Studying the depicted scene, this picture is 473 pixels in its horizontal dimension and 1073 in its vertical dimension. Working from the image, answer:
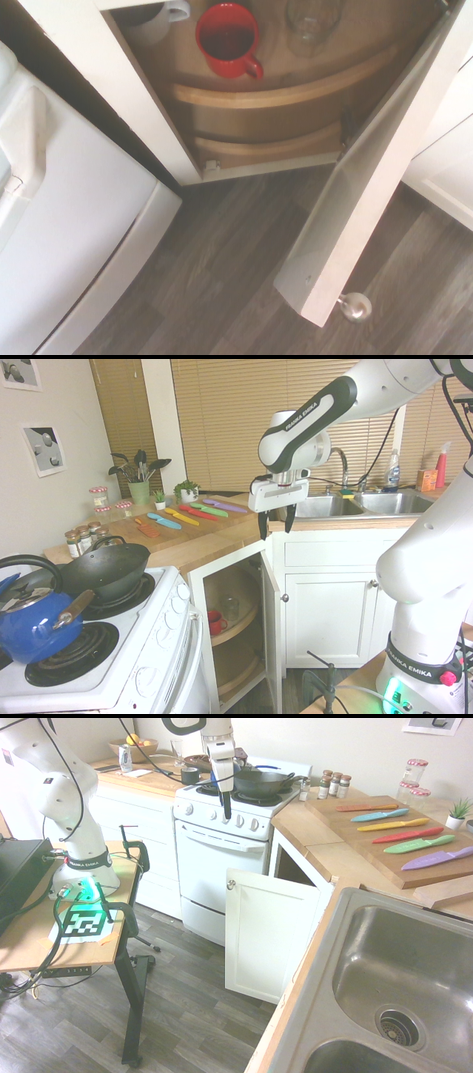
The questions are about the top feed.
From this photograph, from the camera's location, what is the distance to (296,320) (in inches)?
43.11

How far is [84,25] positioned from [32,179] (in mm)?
147

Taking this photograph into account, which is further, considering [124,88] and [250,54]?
[250,54]

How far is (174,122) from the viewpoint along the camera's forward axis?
1046 millimetres

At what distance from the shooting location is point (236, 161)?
3.509 feet

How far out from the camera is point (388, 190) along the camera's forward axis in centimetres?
35.7

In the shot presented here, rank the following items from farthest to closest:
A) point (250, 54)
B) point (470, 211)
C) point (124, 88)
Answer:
point (470, 211) → point (250, 54) → point (124, 88)

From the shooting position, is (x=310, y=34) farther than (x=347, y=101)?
No

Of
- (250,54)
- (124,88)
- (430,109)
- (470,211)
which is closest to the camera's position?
(430,109)

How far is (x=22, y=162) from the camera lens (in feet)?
1.47

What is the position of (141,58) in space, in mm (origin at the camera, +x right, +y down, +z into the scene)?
(-143, -178, 739)

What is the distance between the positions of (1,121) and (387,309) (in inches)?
35.84

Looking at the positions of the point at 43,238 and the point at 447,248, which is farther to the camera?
the point at 447,248

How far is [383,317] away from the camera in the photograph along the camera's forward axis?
108.7 cm

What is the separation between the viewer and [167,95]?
75.3 cm

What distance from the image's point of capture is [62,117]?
0.51m

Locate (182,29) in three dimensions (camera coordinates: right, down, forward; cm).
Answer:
(-8.1, -21.9, 73.5)

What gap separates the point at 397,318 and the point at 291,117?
50.0cm

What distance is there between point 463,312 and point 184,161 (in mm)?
703

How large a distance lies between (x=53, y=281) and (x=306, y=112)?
0.59 m

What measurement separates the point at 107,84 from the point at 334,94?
60.1 cm

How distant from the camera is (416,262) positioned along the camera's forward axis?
1103mm

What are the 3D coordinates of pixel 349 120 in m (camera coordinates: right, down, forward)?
(0.228, -0.116, 0.989)
